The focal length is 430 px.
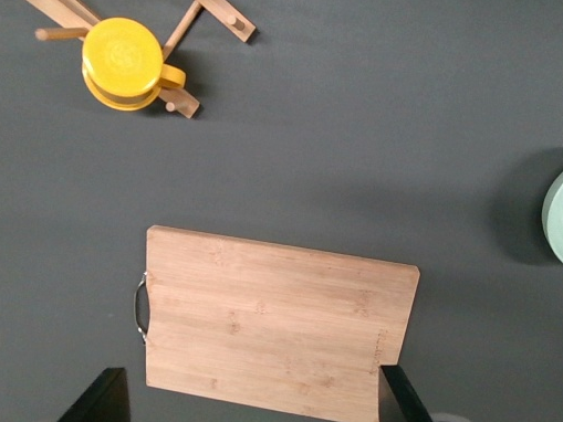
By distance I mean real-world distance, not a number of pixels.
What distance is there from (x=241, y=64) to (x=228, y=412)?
1.538 ft

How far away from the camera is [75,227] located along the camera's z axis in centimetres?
54.9

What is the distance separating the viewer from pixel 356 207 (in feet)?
1.634

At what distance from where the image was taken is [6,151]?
531mm

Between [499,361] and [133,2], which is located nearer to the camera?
[133,2]

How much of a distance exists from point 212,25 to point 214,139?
12.0cm

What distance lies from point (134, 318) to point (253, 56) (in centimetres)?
37.3

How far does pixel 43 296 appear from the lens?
58.5 cm

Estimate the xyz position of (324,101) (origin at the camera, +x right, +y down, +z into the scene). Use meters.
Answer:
(0.047, -0.119, 0.470)

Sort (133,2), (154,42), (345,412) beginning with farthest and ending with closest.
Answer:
(345,412), (133,2), (154,42)

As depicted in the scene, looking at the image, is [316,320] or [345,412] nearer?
[316,320]

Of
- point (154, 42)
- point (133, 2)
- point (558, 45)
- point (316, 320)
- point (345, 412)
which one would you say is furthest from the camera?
point (345, 412)

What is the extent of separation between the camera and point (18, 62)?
499 mm

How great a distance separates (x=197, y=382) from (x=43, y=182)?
1.084ft

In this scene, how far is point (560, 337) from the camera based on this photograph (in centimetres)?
51.2

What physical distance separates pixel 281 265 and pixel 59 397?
1.376 ft

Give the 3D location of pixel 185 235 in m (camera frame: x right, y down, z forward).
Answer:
(-0.116, 0.030, 0.519)

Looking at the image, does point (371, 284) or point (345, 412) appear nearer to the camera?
point (371, 284)

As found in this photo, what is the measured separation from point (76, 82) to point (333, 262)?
0.362 metres

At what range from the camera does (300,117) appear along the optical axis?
47.8 centimetres

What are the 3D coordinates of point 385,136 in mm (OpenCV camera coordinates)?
(114, -81, 473)

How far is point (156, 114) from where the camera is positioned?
49.6cm

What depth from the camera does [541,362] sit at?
524mm
